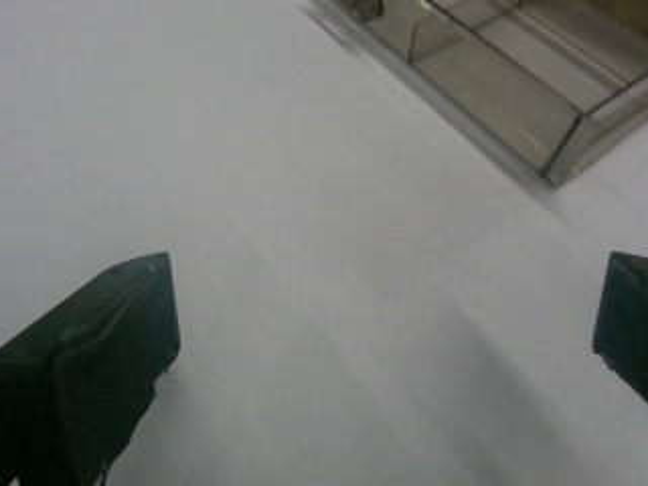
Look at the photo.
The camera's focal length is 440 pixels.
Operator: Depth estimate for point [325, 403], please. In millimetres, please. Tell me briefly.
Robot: Somewhere near 125 mm.
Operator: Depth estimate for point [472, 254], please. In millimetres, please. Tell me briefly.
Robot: Somewhere near 145 mm.
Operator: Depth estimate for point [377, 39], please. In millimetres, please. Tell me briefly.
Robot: Somewhere near 192 mm.
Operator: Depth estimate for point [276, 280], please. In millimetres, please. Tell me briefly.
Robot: Somewhere near 141 mm.
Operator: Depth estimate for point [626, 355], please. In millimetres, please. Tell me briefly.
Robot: Somewhere near 79 mm.
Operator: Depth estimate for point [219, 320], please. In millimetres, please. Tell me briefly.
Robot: Somewhere near 136 mm.
